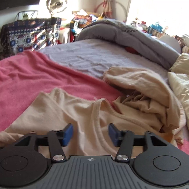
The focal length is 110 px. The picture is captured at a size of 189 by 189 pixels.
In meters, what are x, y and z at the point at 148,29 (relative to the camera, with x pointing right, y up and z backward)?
(1.298, 1.562, -2.002)

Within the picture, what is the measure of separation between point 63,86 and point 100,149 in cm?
17.3

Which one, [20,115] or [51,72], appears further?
[51,72]

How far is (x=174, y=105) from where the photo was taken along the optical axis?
169mm

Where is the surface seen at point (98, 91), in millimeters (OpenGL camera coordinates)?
(11, 7, -275)

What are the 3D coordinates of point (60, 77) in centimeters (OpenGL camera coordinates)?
(-9.4, 4.7, -28.9)

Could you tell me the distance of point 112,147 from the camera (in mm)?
157

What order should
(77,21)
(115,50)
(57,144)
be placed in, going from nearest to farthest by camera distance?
(57,144)
(115,50)
(77,21)

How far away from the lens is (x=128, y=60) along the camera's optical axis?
0.53 m

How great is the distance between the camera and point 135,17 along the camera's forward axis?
6.813ft

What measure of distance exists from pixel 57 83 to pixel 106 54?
34.6 cm

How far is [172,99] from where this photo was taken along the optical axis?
172 millimetres

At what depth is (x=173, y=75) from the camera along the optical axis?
42.2cm

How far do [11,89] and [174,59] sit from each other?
835 mm

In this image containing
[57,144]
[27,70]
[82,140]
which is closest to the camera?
[57,144]

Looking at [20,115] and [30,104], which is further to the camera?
[30,104]

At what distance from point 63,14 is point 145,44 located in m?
1.14

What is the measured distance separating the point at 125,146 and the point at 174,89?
1.467 ft

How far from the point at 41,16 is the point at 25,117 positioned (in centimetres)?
163.2

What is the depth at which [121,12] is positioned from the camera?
5.550 feet

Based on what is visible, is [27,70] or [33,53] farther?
[33,53]

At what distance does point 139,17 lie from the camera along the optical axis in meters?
2.06

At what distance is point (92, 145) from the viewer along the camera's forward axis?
0.503 feet
